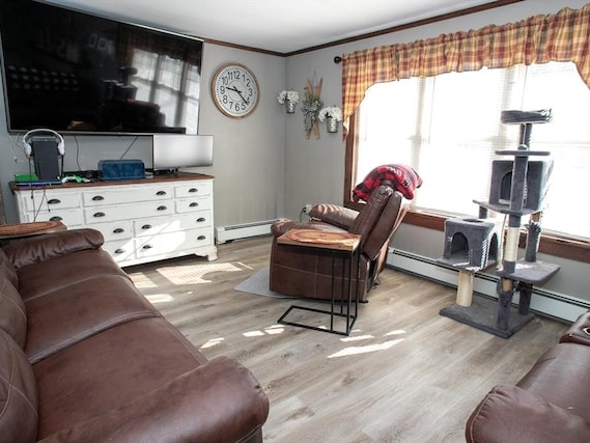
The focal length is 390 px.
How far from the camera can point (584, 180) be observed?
255cm

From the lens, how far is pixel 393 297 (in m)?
3.12

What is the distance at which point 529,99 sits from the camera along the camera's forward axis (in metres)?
2.75

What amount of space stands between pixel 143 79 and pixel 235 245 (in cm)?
197

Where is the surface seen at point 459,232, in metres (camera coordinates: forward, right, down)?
(2.71, 1.16, 0.08)

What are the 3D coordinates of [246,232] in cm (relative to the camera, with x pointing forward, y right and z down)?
(476, -59, 14)

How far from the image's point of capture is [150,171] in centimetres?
394

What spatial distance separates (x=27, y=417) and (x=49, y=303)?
908 mm

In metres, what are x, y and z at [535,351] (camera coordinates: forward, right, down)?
(2.32, 1.47, 0.79)

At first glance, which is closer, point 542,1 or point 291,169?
point 542,1

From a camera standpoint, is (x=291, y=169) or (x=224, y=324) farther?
(x=291, y=169)

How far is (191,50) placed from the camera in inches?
151

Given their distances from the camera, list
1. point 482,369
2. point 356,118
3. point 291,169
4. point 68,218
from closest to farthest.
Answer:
point 482,369 → point 68,218 → point 356,118 → point 291,169

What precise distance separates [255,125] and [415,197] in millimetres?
2186

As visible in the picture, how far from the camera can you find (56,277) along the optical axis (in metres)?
1.96

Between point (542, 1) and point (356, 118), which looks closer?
point (542, 1)

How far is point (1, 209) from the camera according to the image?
306 centimetres

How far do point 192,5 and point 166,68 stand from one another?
2.52 feet

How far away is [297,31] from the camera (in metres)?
3.82

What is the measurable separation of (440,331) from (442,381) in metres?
0.57

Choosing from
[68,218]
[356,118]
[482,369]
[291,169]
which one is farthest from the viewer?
[291,169]

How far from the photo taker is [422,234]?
358 centimetres

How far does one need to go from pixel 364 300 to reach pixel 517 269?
108 cm
